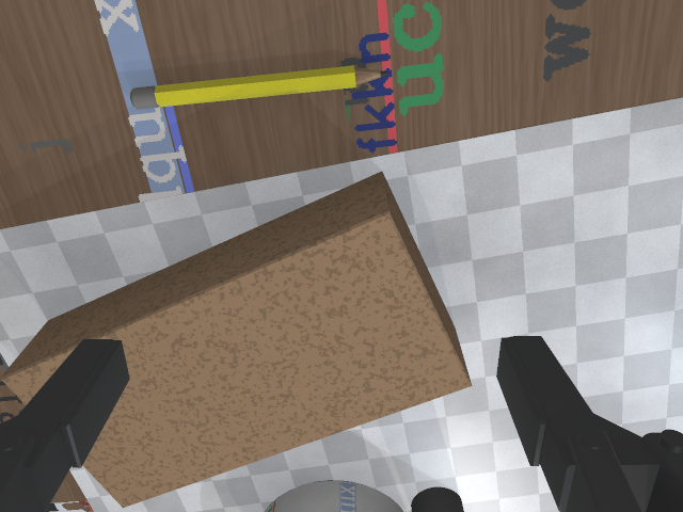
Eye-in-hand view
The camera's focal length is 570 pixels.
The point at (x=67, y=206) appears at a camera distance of 23 centimetres.
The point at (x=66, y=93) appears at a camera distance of 21 centimetres.
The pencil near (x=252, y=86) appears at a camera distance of 20 centimetres.
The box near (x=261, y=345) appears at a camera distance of 21 centimetres.
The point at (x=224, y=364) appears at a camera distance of 22 centimetres.
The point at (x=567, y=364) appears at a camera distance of 27 centimetres.
